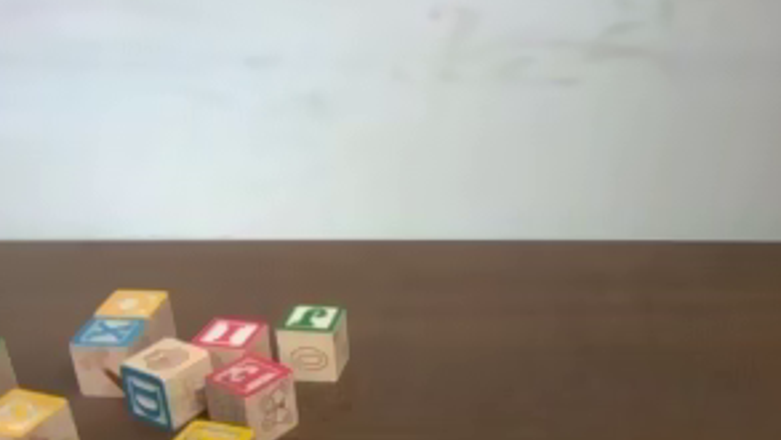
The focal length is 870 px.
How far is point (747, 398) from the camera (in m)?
0.45
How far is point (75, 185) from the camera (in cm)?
59.9
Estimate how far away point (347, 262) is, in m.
0.59
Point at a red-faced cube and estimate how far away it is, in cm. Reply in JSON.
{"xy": [249, 388], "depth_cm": 39.5}
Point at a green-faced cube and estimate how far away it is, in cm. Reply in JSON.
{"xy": [315, 329], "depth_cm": 44.5}
